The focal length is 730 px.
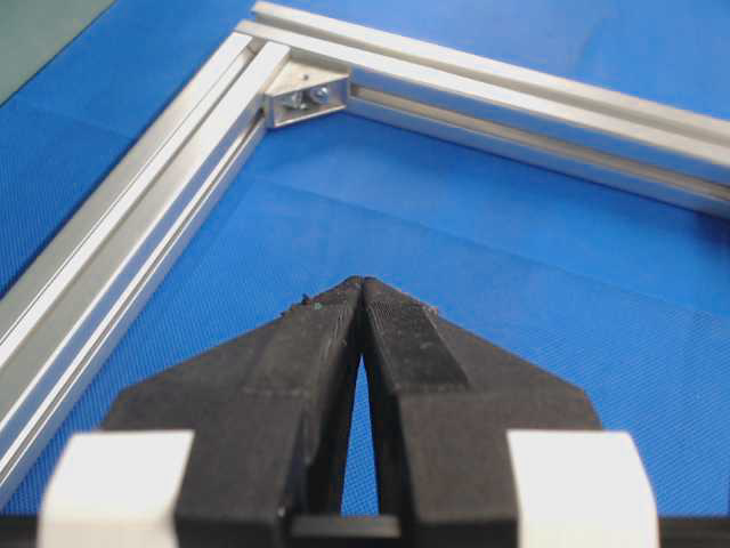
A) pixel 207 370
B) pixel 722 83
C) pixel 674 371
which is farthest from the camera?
pixel 722 83

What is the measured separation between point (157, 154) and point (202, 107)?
0.04 metres

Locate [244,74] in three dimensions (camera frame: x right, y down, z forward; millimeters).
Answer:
(-48, -88, 327)

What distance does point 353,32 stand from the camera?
347 millimetres

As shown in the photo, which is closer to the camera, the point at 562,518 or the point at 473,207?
the point at 562,518

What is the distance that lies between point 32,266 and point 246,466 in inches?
8.40

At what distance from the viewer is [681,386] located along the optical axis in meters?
0.26

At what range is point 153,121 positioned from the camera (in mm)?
337

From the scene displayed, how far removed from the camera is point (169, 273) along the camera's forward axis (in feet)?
0.92

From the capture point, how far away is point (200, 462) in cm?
6.6

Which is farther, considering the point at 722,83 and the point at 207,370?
the point at 722,83

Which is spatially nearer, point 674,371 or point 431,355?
point 431,355

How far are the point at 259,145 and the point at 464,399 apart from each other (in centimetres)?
27.1

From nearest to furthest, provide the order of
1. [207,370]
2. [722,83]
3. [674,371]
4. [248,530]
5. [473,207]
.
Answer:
[248,530] → [207,370] → [674,371] → [473,207] → [722,83]

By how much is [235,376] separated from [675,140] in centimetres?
26.9

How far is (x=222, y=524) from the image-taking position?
6.1 cm

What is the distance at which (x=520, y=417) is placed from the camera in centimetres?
7.1

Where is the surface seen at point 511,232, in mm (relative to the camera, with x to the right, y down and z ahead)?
(66, -15, 302)

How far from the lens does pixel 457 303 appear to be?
278 mm

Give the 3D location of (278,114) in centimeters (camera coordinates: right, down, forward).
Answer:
(-3.3, -7.1, 33.2)

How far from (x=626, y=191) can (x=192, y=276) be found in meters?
0.19

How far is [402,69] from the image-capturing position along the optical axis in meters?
0.33

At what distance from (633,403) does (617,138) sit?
4.45 inches
